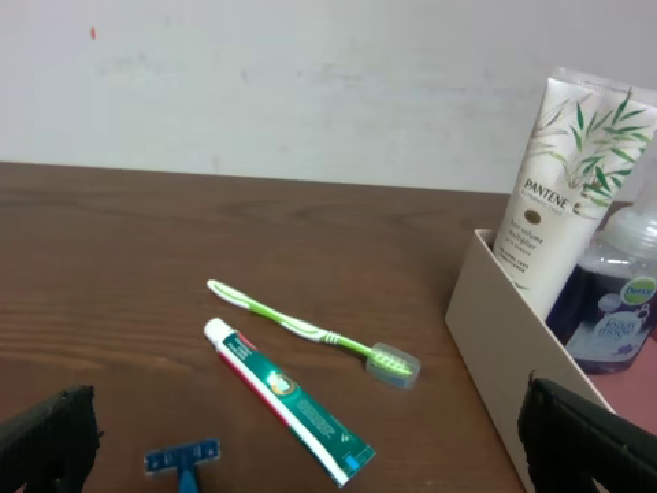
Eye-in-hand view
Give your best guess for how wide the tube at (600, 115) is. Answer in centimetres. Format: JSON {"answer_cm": 5.7}
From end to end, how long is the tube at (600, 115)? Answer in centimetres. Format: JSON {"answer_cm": 12.8}
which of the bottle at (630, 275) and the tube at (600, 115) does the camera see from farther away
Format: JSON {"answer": "bottle"}
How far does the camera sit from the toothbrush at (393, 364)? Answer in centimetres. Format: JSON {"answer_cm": 31.7}
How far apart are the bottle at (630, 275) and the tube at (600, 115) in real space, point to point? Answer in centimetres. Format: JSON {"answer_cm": 11.9}
